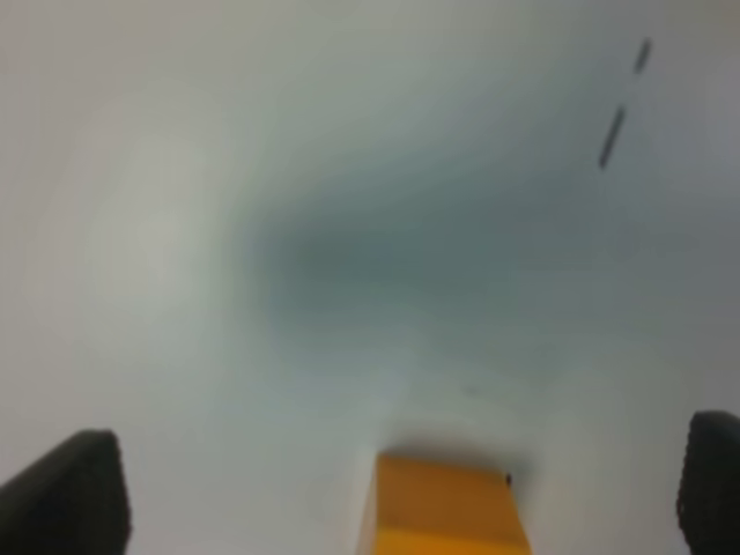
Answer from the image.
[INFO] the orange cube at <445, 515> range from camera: 7.4 in
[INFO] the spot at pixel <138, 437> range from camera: 7.9 in
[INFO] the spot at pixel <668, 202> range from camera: 7.2 in
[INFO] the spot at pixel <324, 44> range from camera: 6.9 in
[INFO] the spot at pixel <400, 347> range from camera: 7.6 in
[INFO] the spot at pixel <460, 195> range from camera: 7.2 in
